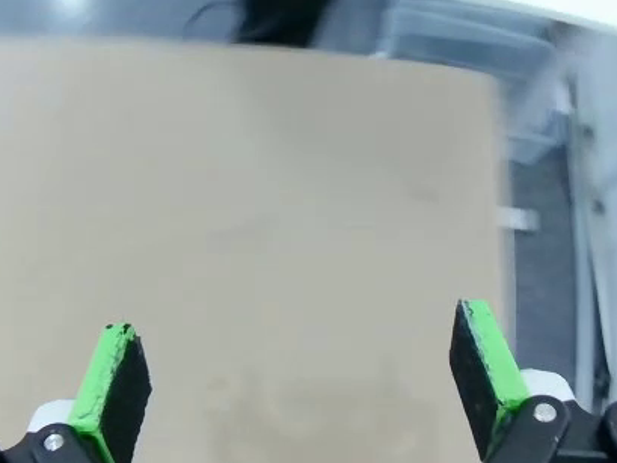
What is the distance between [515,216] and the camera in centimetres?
144.7

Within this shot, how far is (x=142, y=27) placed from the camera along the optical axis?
5.108 feet

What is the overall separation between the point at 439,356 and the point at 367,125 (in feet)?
0.694

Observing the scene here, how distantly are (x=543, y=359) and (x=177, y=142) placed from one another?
3.916 feet

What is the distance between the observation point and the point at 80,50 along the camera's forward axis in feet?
1.623

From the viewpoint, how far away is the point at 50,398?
15.04 inches

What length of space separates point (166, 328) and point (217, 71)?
243 millimetres

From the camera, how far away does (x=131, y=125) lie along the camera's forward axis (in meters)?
0.470

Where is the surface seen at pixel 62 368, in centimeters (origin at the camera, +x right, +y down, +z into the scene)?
(-19.2, 11.1, 39.1)

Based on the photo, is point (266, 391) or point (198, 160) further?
point (198, 160)

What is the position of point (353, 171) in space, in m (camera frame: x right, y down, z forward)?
(0.039, -0.052, 0.467)

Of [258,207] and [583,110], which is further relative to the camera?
[583,110]

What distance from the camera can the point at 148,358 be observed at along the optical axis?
1.310 ft

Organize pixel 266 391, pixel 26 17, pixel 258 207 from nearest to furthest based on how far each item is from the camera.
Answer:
1. pixel 266 391
2. pixel 258 207
3. pixel 26 17

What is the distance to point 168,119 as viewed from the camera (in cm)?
47.3

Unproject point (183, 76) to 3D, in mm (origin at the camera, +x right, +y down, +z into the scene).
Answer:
(-118, -146, 491)

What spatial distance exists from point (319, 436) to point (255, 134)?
0.258m

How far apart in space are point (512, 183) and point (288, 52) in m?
1.154

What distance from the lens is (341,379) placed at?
1.320ft

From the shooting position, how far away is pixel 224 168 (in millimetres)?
460

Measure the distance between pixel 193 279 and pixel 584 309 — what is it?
49.55 inches

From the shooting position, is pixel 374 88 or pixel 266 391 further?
pixel 374 88

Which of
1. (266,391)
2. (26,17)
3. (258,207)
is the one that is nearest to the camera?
(266,391)
